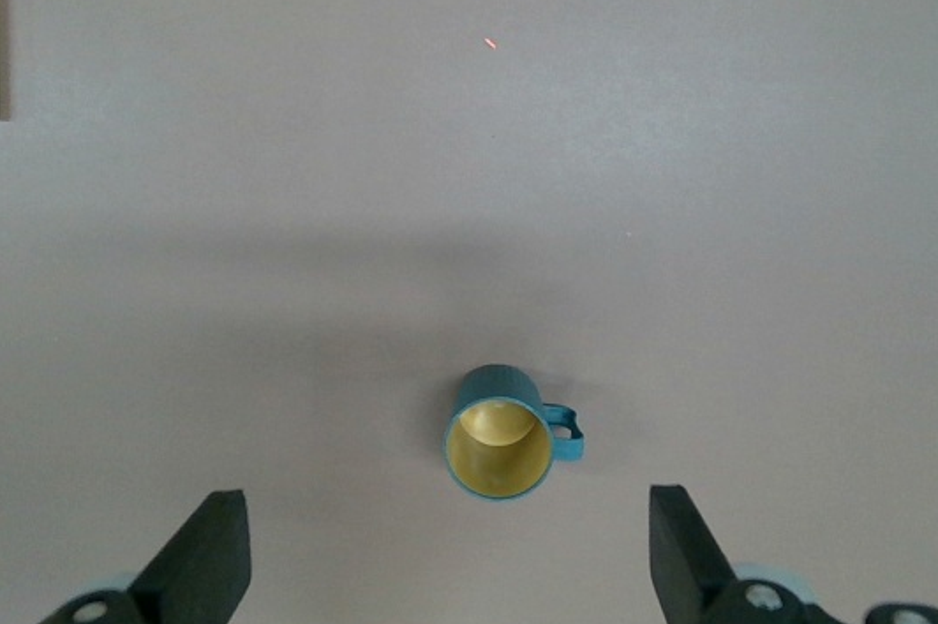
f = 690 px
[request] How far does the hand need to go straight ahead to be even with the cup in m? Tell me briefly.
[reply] The remaining forward travel before the fingers are even with the cup is 0.405 metres.
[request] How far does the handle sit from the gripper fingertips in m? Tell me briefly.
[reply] Right now, the handle is 0.414 metres from the gripper tips.
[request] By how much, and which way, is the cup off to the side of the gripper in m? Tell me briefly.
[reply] The left/right gap between the gripper fingers and the cup measures 0.022 metres right.
